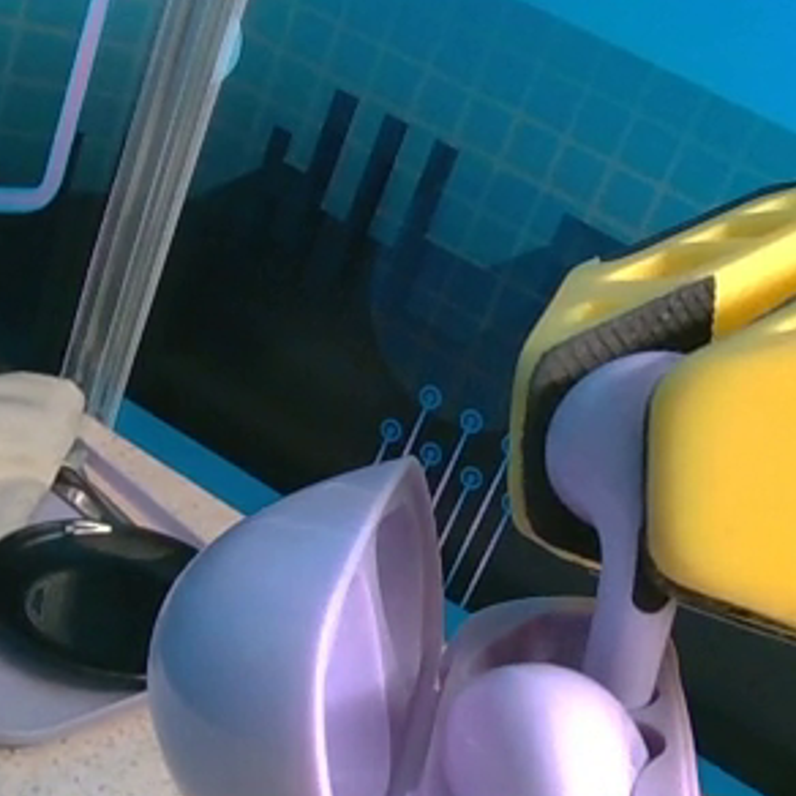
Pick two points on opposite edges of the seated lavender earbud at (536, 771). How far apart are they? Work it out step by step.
Physical size: about 1.3 cm
Edges: (442, 771), (639, 771)
Size in the image = 639 - 442 = 197 px
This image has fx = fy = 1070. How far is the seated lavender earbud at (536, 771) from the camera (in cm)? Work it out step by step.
Distance = focal length * physical size / size in the image = 1070 * 1.3 / 197 = 7.1 cm
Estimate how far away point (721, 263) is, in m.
0.101
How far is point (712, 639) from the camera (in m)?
0.758
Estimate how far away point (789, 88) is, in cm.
66.2
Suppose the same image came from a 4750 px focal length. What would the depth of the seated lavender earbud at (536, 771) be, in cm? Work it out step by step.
Distance = focal length * physical size / size in the image = 4750 * 1.3 / 197 = 31.3 cm
